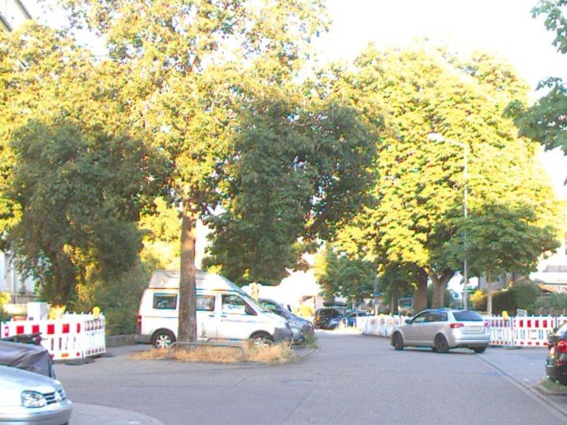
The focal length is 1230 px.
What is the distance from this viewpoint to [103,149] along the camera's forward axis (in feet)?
112

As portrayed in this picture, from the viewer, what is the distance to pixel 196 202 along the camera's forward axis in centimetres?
3563

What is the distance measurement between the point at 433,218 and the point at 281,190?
3529 centimetres

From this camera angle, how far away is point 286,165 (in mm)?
32719

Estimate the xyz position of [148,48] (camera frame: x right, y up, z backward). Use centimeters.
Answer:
(-348, 405, -3317)

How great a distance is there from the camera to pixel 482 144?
54.4 m

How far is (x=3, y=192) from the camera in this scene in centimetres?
3603

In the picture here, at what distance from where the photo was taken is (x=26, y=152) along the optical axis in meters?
32.7

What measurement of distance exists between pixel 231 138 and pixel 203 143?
1.45 meters

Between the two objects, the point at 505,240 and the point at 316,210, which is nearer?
the point at 316,210

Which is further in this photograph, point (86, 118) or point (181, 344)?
point (181, 344)

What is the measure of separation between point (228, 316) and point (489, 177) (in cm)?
1943

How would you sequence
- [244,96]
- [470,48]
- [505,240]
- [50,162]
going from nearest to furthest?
[50,162] → [244,96] → [505,240] → [470,48]

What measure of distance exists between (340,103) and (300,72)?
3.90 m

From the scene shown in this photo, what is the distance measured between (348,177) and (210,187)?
509cm

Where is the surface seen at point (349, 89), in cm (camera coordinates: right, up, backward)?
(189, 333, -3511)

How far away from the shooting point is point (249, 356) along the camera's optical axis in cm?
3408

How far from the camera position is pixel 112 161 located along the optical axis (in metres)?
32.4

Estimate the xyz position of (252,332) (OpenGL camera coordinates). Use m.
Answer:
(-0.96, -3.55, -38.17)

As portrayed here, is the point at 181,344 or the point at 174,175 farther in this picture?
the point at 181,344

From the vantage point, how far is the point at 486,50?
69.9 m

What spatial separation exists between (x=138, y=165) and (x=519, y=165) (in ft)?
105

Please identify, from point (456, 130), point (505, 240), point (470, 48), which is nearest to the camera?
point (505, 240)
